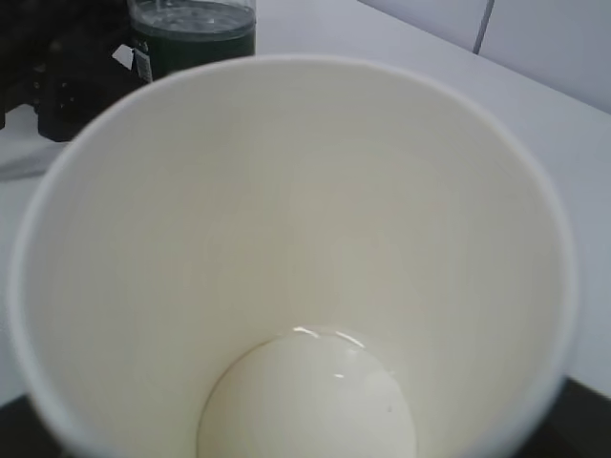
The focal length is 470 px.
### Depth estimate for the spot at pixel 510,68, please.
0.436m

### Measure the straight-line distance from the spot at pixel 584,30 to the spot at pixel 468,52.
0.115m

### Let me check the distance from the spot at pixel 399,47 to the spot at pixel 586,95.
0.177m

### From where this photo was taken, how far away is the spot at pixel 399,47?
0.475m

